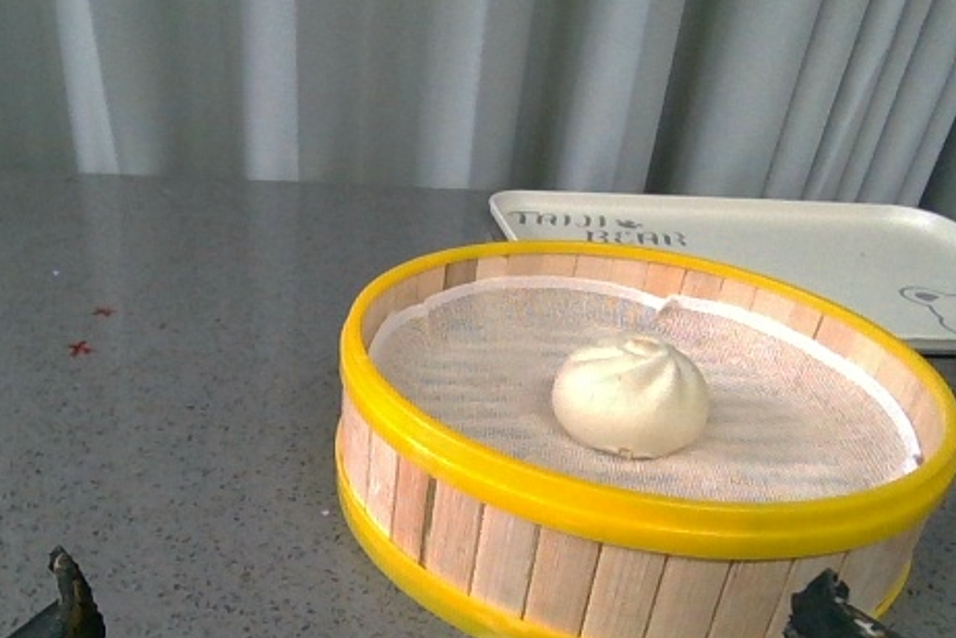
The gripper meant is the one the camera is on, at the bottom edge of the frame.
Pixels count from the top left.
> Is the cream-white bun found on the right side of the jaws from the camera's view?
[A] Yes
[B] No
[A] Yes
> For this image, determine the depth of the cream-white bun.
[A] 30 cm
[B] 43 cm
[A] 30 cm
